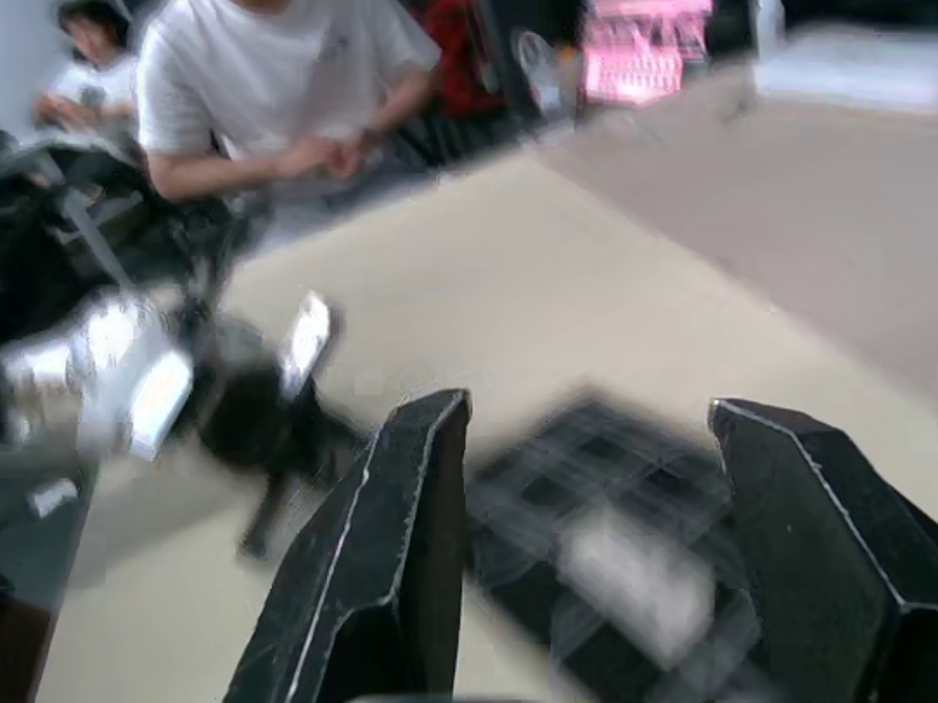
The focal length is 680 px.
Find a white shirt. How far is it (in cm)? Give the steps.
Pixel: (250, 78)
Edge pixels: (139, 83), (416, 25)
Apparent span = sqrt((416 - 139)^2 + (83 - 25)^2) = 283 px
True span: about 40.5 cm
Depth = focal length * true span / apparent span = 680 * 40.5 / 283 = 97.3 cm
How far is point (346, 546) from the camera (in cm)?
6.3
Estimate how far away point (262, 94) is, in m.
0.971
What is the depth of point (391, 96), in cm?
103.6
